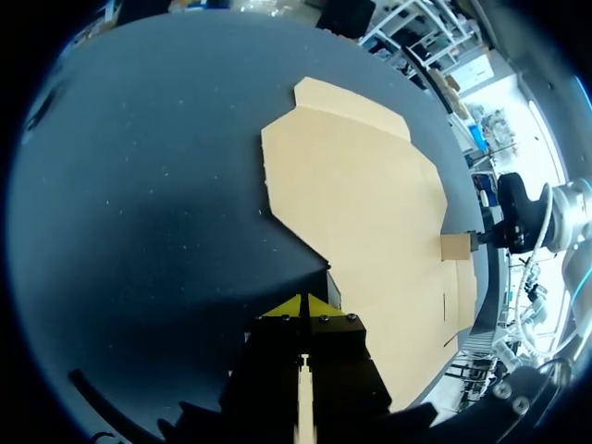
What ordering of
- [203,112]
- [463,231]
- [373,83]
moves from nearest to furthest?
[203,112]
[373,83]
[463,231]

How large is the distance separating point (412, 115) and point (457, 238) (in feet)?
0.811

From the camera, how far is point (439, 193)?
253mm

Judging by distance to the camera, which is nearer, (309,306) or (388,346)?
(309,306)

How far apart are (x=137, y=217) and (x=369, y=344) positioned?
0.635 feet

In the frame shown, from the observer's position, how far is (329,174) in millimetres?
152

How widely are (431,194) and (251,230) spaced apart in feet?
0.831

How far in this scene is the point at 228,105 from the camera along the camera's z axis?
0.406 ft

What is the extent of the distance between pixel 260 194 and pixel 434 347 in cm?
29.5

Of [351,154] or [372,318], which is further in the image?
[351,154]

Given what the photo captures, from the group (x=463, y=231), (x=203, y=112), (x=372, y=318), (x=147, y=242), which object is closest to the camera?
(x=147, y=242)

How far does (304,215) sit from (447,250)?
0.217 metres

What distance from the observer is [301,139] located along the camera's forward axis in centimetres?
14.6

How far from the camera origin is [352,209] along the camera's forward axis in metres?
0.157

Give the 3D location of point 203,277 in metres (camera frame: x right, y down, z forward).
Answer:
(-0.057, 0.028, 0.098)

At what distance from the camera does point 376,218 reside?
169 mm

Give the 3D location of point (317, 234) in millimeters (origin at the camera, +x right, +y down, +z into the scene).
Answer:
(9, 4, 137)

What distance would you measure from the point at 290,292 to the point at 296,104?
158mm

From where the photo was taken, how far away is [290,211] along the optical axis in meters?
0.130

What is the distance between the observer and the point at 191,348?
0.084 metres

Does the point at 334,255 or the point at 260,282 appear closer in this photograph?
the point at 260,282

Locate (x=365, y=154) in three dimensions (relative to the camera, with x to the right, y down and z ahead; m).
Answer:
(0.062, -0.074, 0.180)

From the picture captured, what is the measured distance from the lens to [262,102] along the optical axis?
13.8 cm
